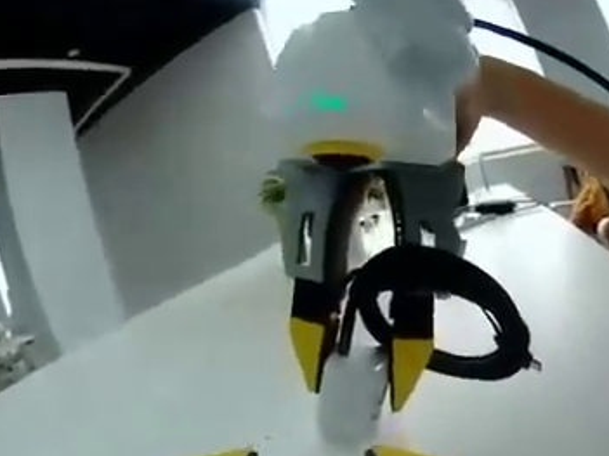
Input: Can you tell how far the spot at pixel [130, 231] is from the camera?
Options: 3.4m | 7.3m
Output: 3.4m
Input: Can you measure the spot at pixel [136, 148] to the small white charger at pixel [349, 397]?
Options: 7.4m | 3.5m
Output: 3.5m
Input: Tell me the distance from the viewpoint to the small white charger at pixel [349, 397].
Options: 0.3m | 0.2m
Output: 0.2m
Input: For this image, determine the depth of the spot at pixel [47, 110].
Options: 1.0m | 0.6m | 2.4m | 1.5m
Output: 2.4m
